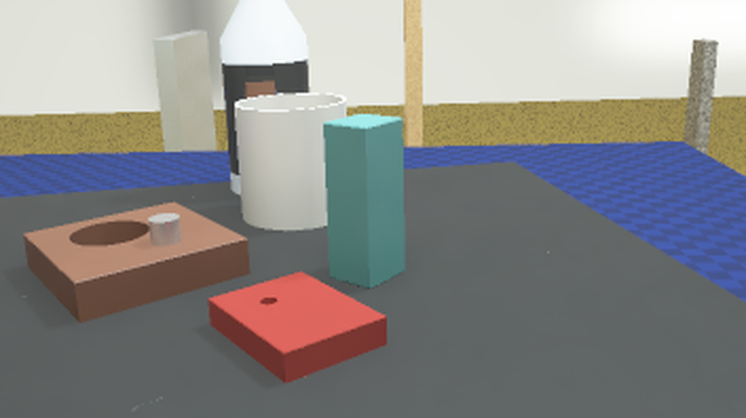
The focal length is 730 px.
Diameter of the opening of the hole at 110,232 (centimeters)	4.4 cm
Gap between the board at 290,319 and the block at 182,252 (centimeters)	4.2 cm
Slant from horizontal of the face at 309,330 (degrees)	1 deg
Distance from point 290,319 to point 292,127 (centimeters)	16.7 cm
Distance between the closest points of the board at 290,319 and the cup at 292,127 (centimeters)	10.4 cm
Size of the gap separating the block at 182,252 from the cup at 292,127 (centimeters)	4.3 cm
